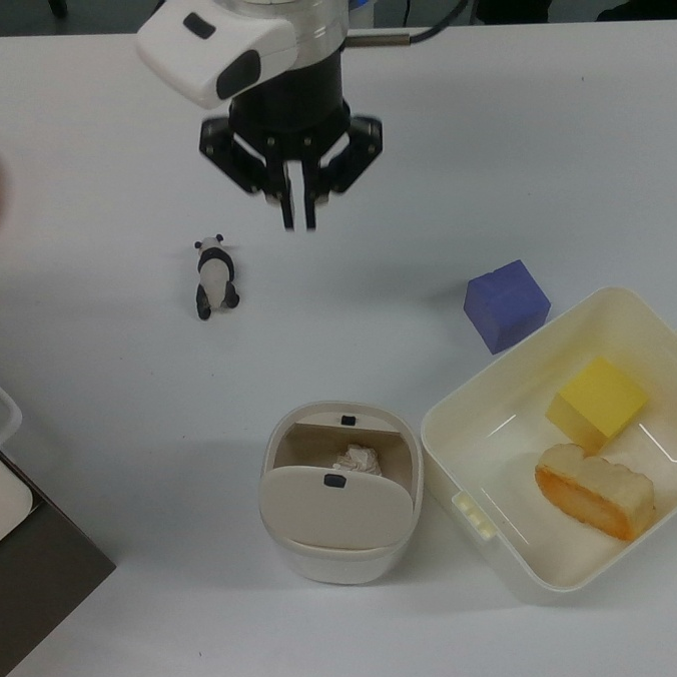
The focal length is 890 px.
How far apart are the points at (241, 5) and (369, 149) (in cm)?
15.8
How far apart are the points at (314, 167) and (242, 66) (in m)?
0.139
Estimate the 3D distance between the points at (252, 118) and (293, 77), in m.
0.048
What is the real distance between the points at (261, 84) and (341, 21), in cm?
6.3
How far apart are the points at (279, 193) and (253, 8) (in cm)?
18.8
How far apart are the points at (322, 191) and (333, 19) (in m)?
0.163
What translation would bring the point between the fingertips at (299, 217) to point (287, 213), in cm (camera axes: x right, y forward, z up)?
-0.8, -2.0, 0.0
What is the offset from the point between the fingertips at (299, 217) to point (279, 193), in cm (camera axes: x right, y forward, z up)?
-1.1, -4.2, 1.1
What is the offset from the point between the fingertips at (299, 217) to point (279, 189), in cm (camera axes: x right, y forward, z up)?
-1.1, -4.6, 1.4
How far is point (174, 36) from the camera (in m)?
0.510
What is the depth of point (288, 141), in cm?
62.8
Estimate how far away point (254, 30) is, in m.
0.501
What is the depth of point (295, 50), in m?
0.522
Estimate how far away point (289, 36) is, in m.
0.512
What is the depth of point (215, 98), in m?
0.511
